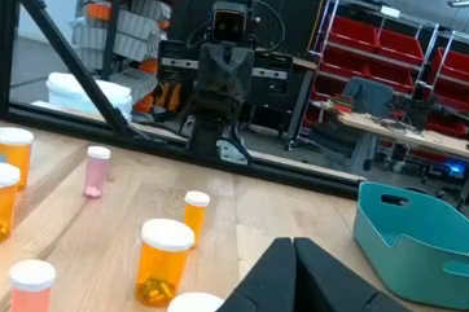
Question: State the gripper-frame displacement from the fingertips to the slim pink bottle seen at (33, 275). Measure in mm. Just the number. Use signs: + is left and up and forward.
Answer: +151, -96, +136

